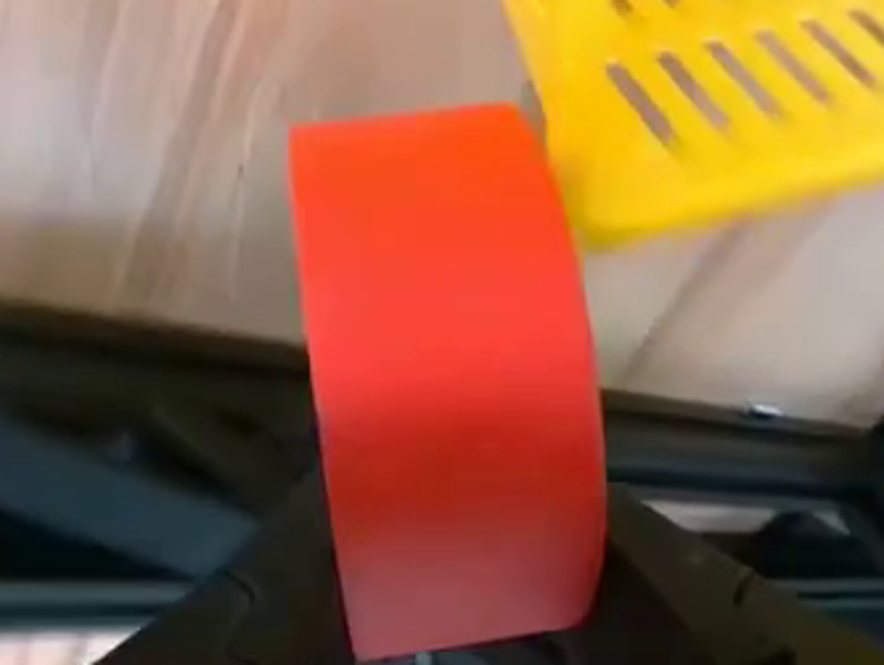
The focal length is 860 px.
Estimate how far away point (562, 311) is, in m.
0.076
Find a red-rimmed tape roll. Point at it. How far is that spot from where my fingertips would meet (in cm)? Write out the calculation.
Where the fingertips would meet: at (459, 506), depth ≈ 11.0 cm
Red-rimmed tape roll: at (453, 369), depth ≈ 7.4 cm
Forward = object depth - fingertip depth = 7.4 - 11.0 = -3.6 cm
Right of the fingertips ≈ -0.4 cm
Down from the fingertips ≈ -1.8 cm
Total distance = √(forward² + right² + down²) = √((-3.6)² + (-0.4)² + (-1.8)²) = 4.0 cm
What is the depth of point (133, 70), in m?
0.139
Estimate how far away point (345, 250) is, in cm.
7.7
